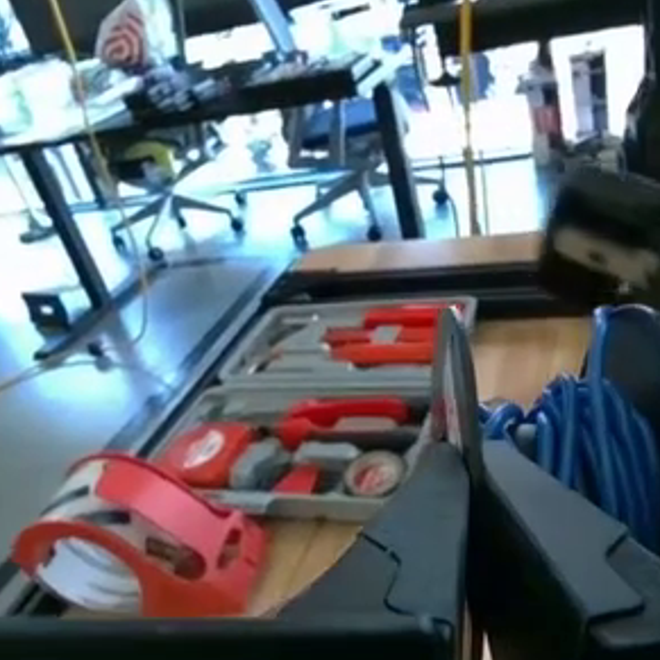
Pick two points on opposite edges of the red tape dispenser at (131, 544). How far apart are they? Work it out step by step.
Physical span ≈ 12.3 cm
Edge pixels: (52, 500), (244, 608)
Apparent span = sqrt((244 - 52)^2 + (608 - 500)^2) = 220 px
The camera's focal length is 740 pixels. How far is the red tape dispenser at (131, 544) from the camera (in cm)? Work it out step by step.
Distance from the camera = focal length * physical span / apparent span = 740 * 12.3 / 220 = 41.4 cm
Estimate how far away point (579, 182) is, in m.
0.26
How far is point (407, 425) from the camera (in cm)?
51.4
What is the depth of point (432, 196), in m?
2.92
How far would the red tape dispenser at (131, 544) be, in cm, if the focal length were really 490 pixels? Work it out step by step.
Distance from the camera = focal length * physical span / apparent span = 490 * 12.3 / 220 = 27.4 cm
